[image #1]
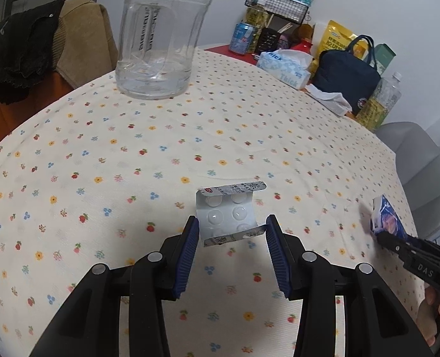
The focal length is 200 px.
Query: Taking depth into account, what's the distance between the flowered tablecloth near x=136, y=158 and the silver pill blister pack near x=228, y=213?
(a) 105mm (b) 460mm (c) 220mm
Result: (a) 105mm
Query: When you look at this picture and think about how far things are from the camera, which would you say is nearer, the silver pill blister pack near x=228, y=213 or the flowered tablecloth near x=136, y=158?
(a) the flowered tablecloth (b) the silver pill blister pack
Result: (b) the silver pill blister pack
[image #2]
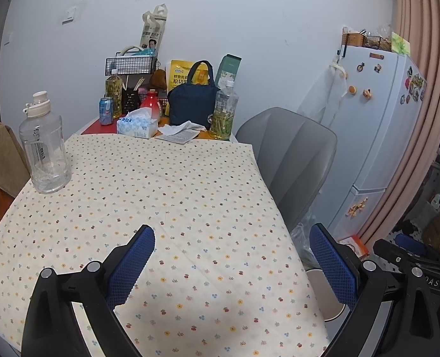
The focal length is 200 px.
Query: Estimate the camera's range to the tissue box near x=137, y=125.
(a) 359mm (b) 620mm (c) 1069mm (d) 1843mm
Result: (b) 620mm
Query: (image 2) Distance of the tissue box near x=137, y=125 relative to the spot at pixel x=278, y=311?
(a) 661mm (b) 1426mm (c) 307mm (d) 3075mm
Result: (a) 661mm
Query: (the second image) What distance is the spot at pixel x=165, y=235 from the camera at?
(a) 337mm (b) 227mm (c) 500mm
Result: (a) 337mm
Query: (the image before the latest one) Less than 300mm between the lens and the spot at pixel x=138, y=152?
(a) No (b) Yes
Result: (b) Yes
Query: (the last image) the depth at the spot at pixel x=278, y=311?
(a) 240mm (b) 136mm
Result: (a) 240mm
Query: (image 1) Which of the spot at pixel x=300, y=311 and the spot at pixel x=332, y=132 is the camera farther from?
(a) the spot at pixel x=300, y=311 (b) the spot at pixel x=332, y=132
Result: (b) the spot at pixel x=332, y=132
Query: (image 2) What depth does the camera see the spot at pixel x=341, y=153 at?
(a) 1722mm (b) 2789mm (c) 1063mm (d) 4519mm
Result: (c) 1063mm
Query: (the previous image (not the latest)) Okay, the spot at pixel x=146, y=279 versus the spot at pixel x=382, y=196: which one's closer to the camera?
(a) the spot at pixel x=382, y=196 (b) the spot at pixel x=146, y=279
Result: (b) the spot at pixel x=146, y=279
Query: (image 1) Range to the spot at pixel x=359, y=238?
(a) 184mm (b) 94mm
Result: (a) 184mm
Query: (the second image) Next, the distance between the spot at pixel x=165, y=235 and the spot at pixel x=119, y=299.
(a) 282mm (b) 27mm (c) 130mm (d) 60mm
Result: (a) 282mm
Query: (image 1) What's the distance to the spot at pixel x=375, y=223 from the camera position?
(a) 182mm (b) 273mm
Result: (a) 182mm
